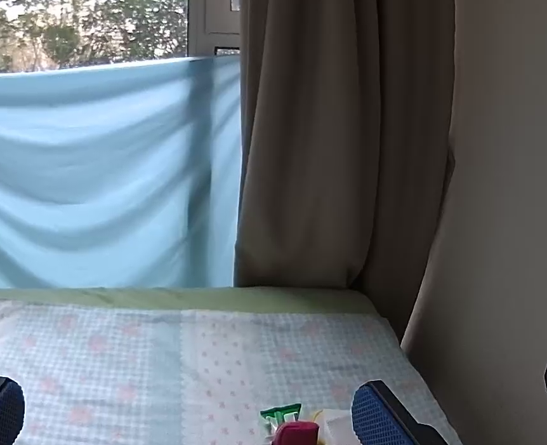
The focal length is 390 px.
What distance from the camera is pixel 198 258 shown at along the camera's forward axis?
4.231 ft

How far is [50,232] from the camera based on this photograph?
1133 mm

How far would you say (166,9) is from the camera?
3.336 feet

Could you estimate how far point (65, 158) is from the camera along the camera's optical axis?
1069 millimetres

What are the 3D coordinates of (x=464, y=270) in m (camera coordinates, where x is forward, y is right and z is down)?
(0.951, 0.515, 0.110)

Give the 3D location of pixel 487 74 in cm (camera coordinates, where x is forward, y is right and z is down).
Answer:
(82.8, 55.2, -37.7)

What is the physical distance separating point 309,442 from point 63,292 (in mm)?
775

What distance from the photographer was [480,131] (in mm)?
888

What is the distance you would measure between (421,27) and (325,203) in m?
0.564

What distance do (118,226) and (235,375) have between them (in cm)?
66.3

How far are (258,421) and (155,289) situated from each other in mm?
518

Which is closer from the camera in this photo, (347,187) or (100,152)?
(347,187)

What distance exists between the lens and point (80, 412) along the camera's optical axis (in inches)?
24.33

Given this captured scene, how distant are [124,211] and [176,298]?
357mm

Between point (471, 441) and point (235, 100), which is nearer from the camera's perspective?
point (471, 441)

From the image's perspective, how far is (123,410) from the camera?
2.121 ft

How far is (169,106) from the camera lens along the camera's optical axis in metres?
1.094

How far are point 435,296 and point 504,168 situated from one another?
432 mm

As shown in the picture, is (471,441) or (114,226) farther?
(114,226)

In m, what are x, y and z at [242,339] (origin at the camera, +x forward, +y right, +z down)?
(0.889, -0.070, 0.273)

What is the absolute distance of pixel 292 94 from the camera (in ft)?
3.054
